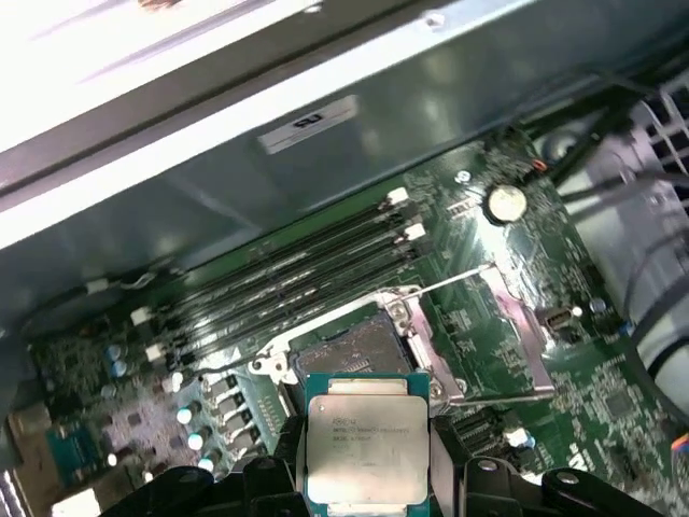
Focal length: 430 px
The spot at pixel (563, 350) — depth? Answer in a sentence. The camera is 0.228 meters from the spot at pixel (563, 350).
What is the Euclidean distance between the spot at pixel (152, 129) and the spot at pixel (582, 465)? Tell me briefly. Around 0.254 meters.
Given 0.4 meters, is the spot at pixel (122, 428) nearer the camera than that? Yes.
